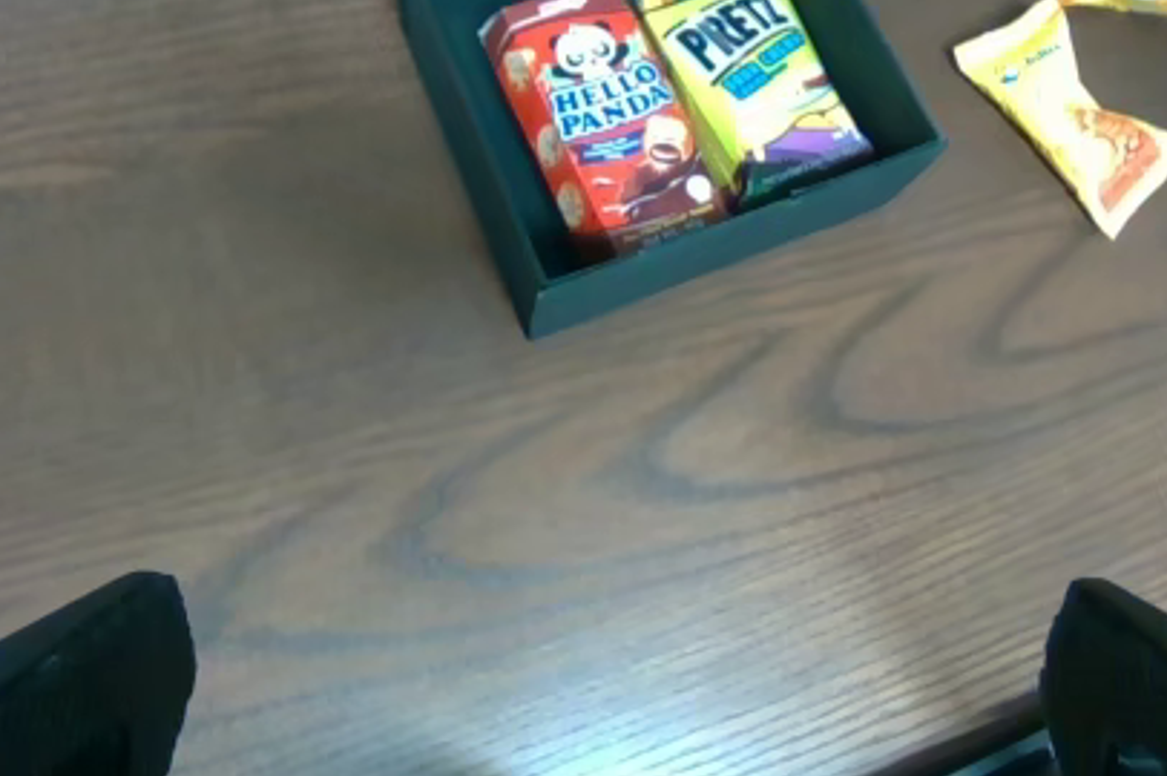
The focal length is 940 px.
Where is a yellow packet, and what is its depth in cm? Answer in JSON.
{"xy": [1110, 153], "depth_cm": 49.7}
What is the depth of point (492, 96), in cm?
48.4
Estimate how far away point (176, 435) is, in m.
0.418
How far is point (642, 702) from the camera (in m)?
0.409
